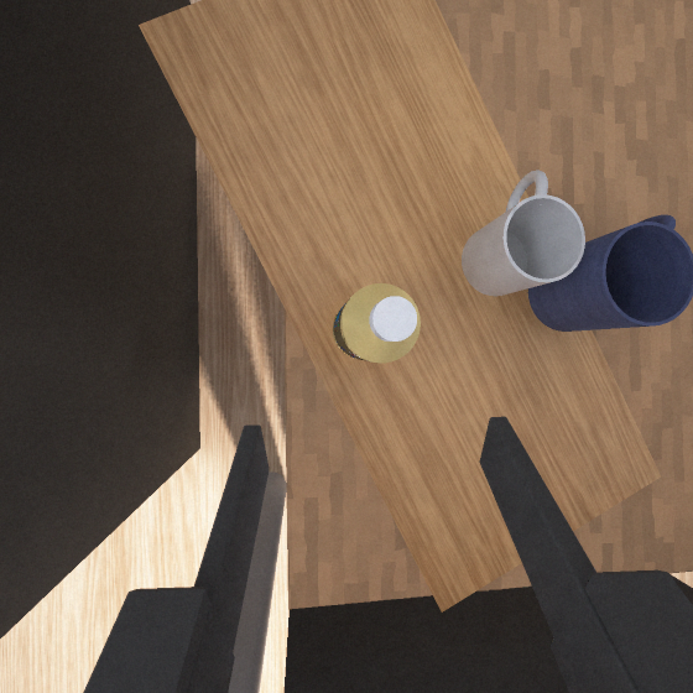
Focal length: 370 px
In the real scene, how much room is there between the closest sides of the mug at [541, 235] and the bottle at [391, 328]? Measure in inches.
3.7 in
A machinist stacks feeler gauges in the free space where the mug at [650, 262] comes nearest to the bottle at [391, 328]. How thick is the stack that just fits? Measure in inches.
6.1 in
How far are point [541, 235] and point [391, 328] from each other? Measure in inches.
9.0 in
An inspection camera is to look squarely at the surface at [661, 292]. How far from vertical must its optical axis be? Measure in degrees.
90 deg
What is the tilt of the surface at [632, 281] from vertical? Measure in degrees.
0 deg
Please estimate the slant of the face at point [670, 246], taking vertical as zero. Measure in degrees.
0 deg
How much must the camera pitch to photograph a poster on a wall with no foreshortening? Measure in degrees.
84 deg
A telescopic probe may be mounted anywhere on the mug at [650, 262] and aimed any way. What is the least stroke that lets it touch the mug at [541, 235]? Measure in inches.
0.3 in
